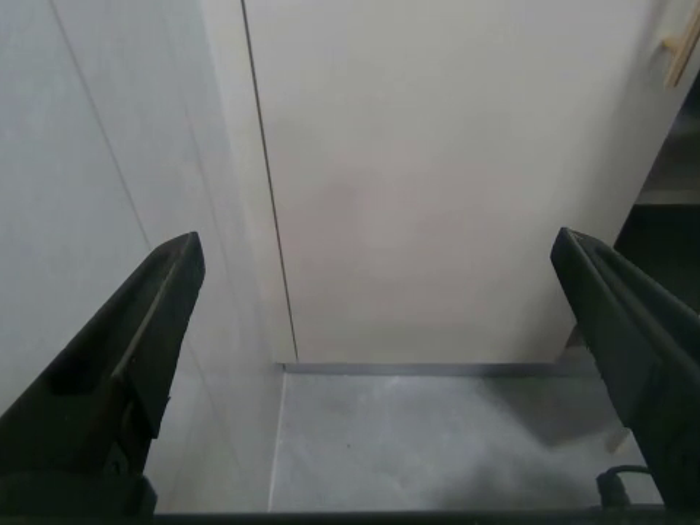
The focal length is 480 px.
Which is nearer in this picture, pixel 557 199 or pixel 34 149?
pixel 34 149

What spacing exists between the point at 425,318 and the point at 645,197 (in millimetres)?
297

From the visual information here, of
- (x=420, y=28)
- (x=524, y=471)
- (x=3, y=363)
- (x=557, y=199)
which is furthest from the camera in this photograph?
(x=524, y=471)

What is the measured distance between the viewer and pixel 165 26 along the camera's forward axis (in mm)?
295

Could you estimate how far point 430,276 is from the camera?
0.59 metres

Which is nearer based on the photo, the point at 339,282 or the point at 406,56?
the point at 406,56

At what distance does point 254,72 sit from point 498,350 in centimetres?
51.8

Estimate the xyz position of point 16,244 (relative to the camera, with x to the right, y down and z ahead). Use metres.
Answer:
(-0.117, -0.006, 0.164)

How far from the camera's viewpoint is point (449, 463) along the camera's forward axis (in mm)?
718

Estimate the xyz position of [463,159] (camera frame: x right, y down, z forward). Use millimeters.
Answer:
(113, -103, 478)

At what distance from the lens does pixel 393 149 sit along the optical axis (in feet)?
1.53

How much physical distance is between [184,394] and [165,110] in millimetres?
193

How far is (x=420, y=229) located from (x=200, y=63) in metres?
0.29

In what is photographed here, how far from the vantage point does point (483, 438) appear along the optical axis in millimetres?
747

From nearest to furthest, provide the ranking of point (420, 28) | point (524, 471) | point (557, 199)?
point (420, 28), point (557, 199), point (524, 471)

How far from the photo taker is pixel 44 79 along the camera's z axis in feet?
0.59

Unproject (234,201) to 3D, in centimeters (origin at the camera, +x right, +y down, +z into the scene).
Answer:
(-11.5, -6.0, 46.8)

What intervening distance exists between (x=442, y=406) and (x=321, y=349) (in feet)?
0.80

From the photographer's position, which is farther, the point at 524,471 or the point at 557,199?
the point at 524,471

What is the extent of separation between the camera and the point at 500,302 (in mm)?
631

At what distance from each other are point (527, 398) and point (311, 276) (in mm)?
455

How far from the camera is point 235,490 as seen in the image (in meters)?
0.47

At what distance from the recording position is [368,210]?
0.52m
